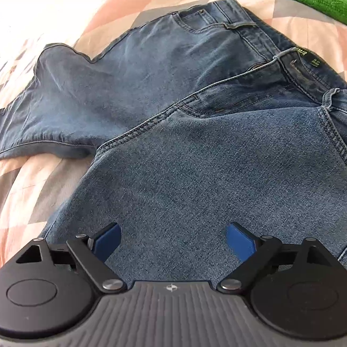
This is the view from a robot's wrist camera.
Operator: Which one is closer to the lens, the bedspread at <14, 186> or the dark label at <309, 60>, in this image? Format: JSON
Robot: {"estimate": "dark label"}
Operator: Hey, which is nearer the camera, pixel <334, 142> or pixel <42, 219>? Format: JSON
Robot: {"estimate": "pixel <334, 142>"}
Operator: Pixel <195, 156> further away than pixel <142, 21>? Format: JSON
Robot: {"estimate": false}
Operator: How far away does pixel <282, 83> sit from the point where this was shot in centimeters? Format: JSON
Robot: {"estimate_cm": 16.2}
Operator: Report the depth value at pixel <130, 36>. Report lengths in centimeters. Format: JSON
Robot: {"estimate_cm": 25.7}
